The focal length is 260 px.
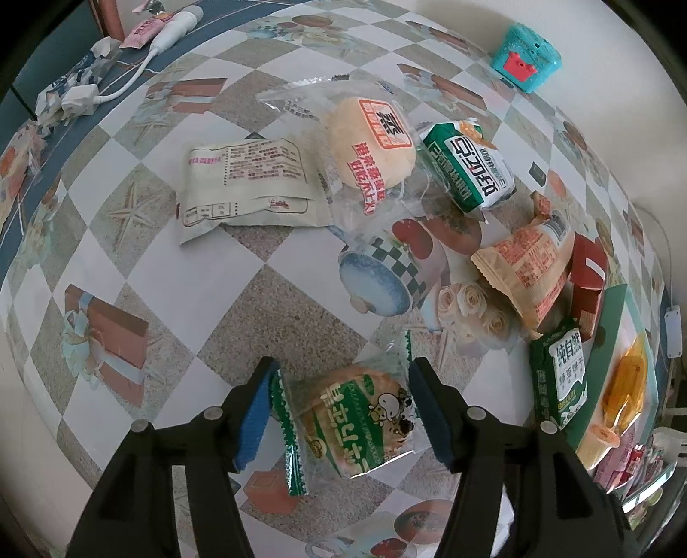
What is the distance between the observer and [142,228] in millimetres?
124

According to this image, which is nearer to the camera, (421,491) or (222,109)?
(421,491)

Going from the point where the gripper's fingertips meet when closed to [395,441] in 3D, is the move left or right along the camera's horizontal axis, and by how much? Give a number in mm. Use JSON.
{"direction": "right", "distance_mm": 24}

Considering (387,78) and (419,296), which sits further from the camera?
(387,78)

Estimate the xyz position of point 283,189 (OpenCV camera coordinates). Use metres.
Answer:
(-0.030, -0.053, 0.123)

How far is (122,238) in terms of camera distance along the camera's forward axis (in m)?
0.121

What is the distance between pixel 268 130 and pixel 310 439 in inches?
7.14

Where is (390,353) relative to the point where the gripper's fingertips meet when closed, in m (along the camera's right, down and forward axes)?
(0.025, -0.005, 0.002)

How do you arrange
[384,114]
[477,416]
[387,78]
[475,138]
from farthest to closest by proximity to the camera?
[387,78]
[475,138]
[384,114]
[477,416]

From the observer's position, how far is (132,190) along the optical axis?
12.6cm

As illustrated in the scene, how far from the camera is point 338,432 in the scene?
10.3 centimetres

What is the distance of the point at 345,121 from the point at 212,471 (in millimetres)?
140

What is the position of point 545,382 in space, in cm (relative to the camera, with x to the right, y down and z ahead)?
(13.3, 5.7, 12.9)

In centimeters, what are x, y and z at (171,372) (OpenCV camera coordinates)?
(-9.1, 4.1, 11.5)

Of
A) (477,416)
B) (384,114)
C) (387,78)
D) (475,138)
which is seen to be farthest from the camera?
(387,78)

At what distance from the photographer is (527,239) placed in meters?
0.128

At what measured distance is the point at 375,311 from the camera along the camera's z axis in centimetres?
13.6

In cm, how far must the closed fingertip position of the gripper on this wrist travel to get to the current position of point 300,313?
3.3

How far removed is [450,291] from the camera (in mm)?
144

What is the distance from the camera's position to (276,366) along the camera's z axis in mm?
114

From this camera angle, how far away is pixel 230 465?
0.061m

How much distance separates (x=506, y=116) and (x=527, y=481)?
29.9 cm

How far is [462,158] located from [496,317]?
0.100 metres

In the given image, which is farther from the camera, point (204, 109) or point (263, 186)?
point (204, 109)

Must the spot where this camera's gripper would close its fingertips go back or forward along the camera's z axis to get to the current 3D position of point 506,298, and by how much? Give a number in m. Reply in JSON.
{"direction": "forward", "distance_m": 0.019}

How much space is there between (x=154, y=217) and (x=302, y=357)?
0.123m

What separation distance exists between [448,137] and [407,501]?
22.1cm
